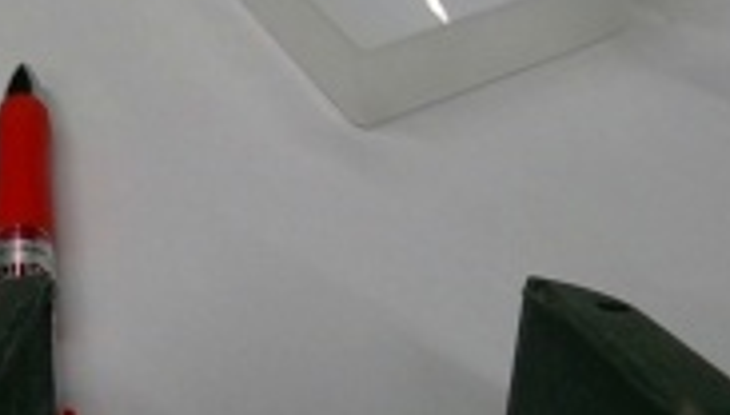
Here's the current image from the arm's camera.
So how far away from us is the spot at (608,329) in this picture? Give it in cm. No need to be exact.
9 cm

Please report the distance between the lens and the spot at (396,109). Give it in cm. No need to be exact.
19 cm

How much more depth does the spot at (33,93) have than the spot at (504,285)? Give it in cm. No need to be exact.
3 cm

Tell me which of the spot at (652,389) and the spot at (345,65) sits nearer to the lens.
the spot at (652,389)

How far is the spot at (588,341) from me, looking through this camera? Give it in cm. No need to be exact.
9 cm

